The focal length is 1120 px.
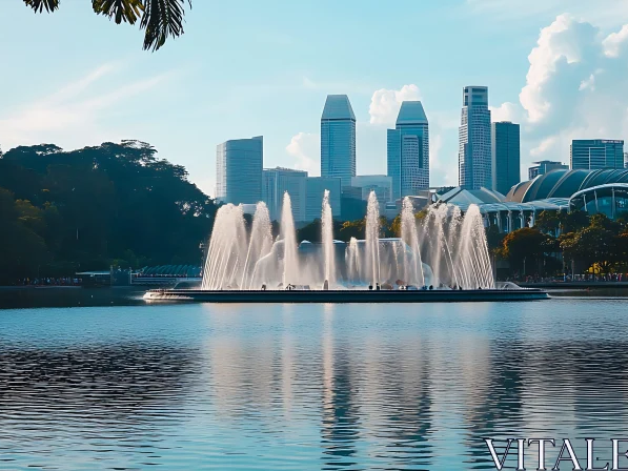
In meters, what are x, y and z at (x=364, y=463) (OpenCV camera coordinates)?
(0.72, 3.27, 16.02)

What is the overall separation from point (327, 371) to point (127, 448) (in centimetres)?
1110

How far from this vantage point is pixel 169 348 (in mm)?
35704

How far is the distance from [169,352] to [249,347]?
9.60 feet

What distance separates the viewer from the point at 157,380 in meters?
26.2

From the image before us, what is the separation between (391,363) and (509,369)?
11.4 feet

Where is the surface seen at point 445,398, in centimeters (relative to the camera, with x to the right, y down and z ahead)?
(265, 330, 2244)

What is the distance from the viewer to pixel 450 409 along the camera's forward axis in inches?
825

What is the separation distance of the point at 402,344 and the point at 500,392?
13.2 metres

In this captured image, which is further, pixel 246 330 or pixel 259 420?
pixel 246 330

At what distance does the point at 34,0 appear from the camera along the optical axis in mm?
14331

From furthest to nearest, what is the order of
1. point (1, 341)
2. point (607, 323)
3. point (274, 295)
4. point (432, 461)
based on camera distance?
point (274, 295) > point (607, 323) > point (1, 341) > point (432, 461)

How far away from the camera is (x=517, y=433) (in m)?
18.1

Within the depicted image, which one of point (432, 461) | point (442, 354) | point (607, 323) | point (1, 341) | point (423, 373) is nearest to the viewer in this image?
point (432, 461)

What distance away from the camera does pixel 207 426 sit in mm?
19387

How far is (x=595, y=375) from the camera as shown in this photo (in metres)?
26.0

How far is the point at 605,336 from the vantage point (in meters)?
38.9

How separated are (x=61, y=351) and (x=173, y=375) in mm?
8776

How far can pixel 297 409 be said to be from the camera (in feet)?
70.0

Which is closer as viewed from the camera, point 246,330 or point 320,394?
point 320,394

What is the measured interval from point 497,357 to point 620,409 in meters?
10.8

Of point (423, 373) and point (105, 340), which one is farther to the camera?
point (105, 340)

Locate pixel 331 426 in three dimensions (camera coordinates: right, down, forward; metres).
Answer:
(0.31, 3.30, 19.28)
